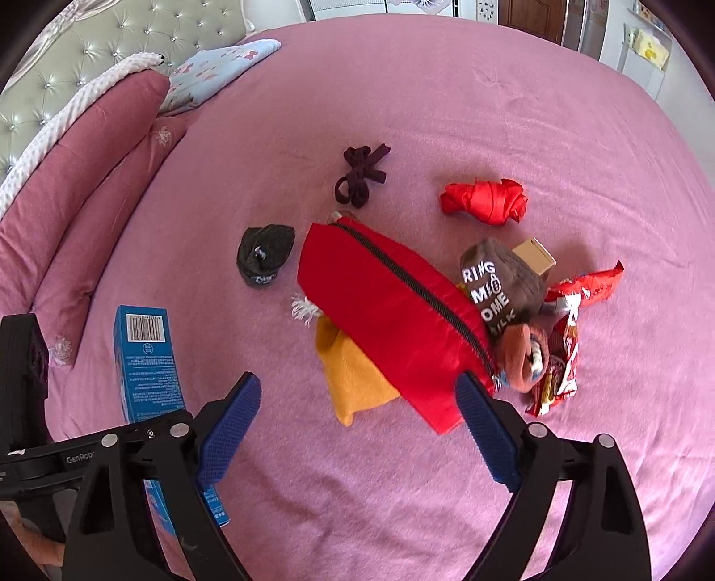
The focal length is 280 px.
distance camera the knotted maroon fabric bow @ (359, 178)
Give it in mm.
Looks like 288 millimeters.

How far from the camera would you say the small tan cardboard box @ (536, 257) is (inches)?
8.1 inches from the camera.

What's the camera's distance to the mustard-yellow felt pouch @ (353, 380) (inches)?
7.6 inches, roughly.

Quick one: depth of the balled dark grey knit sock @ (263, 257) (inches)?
Approximately 10.3 inches.

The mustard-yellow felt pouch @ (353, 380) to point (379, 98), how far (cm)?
It comes to 45.2 centimeters.

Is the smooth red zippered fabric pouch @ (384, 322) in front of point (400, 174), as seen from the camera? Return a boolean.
true

